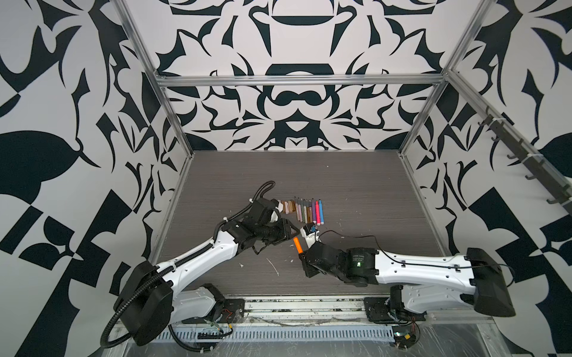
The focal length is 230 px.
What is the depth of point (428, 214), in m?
1.042
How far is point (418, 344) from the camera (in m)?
0.692
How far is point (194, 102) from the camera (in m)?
1.043
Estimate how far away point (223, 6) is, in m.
0.762
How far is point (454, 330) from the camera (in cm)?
71.9
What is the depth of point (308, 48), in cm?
87.5
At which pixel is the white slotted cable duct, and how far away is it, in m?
(241, 333), 0.712 m
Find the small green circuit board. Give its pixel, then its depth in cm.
(405, 340), 71.1 cm
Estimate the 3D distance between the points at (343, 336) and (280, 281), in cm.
25.9
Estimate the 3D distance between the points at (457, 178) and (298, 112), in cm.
72.2
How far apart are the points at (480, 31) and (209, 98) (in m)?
1.072
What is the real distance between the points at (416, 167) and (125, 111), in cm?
129.8
